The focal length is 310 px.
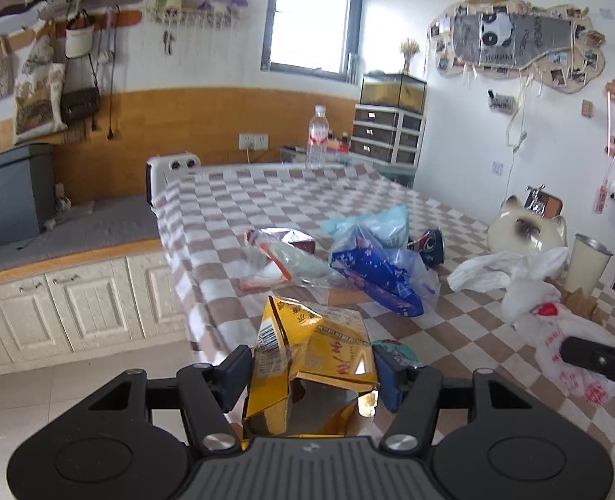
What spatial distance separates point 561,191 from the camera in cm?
87.9

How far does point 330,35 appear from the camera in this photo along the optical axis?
5.422 feet

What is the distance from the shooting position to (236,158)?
5.312ft

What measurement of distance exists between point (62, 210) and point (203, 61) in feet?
3.340

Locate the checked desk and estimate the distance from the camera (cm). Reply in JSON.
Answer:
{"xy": [269, 196], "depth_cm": 68.0}

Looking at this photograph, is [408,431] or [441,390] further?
[441,390]

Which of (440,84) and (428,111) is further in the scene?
(428,111)

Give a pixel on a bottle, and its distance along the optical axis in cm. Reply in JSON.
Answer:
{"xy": [318, 137], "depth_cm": 89.5}

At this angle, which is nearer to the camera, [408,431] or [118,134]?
[408,431]

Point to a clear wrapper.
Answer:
[278,263]

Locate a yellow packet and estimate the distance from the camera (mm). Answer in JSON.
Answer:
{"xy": [311, 350], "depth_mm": 125}

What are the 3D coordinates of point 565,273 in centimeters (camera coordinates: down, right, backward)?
(2.8, 46.4, -41.3)

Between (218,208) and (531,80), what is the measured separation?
128.3 cm

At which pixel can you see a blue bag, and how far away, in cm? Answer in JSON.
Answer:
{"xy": [376, 276], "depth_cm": 31.2}

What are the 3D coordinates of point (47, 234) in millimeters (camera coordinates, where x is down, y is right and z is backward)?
(-98, -1064, -933)

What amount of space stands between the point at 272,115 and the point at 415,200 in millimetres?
1143

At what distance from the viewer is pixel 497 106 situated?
40.52 inches

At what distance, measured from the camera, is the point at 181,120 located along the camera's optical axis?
54.83 inches

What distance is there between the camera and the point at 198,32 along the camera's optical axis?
4.007ft

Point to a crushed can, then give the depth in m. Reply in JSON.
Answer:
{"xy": [428, 245], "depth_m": 0.401}

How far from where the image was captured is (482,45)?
1007 mm

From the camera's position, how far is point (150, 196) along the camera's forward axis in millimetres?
1132

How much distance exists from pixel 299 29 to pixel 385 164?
1033 mm
